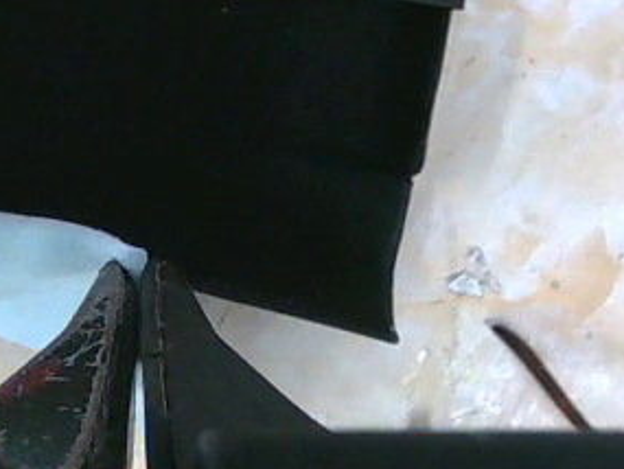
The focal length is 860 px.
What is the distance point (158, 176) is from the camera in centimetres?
21.0

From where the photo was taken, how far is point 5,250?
0.521ft

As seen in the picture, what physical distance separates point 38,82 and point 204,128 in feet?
0.145

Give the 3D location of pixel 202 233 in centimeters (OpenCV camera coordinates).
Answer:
(-2.7, 0.0, 21.0)

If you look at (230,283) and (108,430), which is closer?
(108,430)

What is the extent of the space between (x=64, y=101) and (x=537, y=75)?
0.116 meters

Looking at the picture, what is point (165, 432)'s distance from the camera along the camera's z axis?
0.260 feet

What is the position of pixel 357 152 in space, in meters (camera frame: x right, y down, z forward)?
(0.010, -0.020, 0.209)

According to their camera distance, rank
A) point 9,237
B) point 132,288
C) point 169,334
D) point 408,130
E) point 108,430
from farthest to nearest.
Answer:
point 408,130 > point 9,237 > point 132,288 > point 169,334 > point 108,430

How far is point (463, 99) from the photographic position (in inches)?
8.46

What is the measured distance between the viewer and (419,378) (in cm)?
21.7

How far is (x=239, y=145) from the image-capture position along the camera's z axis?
0.209m

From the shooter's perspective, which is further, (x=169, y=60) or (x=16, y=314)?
(x=169, y=60)

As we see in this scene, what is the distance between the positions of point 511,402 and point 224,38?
111 millimetres

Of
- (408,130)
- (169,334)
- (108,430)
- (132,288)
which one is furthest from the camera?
(408,130)

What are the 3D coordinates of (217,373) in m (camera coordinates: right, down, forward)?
(-0.010, 0.015, 0.095)

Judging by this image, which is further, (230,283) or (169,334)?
(230,283)

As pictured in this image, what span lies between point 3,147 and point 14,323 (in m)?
0.062

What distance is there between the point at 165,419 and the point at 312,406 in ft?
0.453

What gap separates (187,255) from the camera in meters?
0.210

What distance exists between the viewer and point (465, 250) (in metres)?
0.216

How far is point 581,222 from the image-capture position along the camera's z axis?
216mm
